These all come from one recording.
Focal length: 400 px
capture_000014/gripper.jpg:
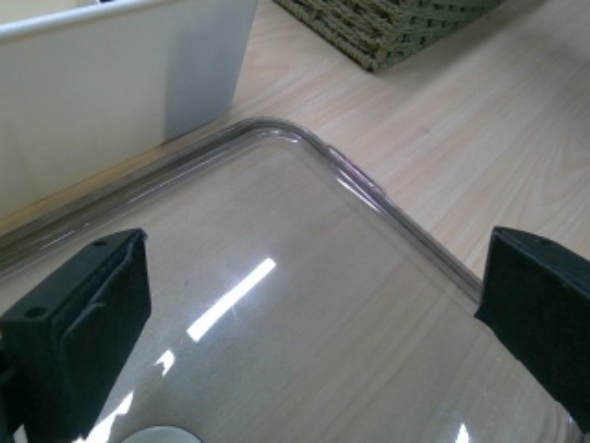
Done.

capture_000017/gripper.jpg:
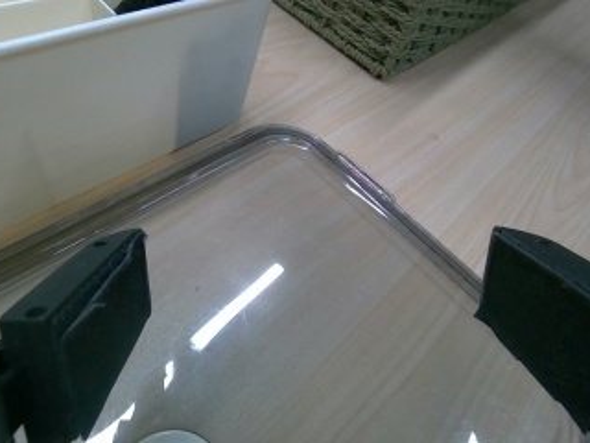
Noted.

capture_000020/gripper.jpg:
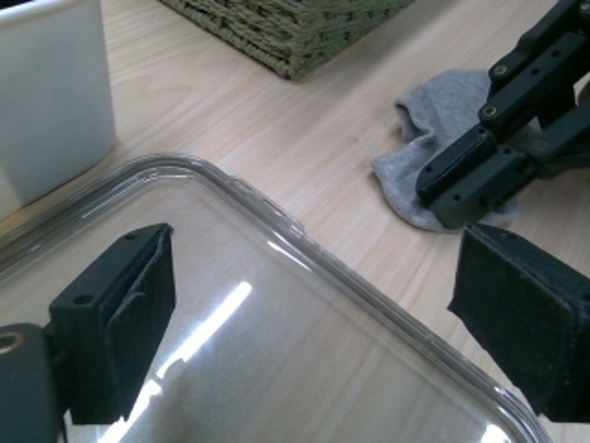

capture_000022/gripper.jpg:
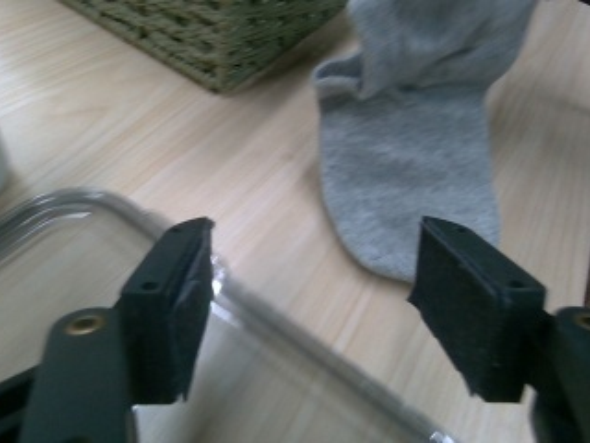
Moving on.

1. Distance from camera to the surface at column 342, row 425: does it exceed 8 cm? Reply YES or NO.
YES.
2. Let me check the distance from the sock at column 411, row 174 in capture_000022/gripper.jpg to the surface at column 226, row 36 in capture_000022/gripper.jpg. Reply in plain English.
As the crow flies, the sock at column 411, row 174 in capture_000022/gripper.jpg to the surface at column 226, row 36 in capture_000022/gripper.jpg is 10.8 cm.
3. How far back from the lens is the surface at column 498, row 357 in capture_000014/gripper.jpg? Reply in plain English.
Seen from the camera, the surface at column 498, row 357 in capture_000014/gripper.jpg lies at a depth of 17.1 cm.
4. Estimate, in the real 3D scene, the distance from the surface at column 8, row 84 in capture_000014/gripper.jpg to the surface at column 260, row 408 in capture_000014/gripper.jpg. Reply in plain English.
The vector from the surface at column 8, row 84 in capture_000014/gripper.jpg to the surface at column 260, row 408 in capture_000014/gripper.jpg has a length of 12.6 cm.
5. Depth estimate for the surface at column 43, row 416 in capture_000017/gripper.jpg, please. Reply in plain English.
Measured from the camera, the surface at column 43, row 416 in capture_000017/gripper.jpg is 6.0 cm away.
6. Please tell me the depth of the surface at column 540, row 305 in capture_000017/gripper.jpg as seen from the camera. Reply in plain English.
The camera is separated from the surface at column 540, row 305 in capture_000017/gripper.jpg by 7.6 cm.
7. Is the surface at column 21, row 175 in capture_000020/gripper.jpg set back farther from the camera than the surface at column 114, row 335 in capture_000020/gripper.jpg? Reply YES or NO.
YES.
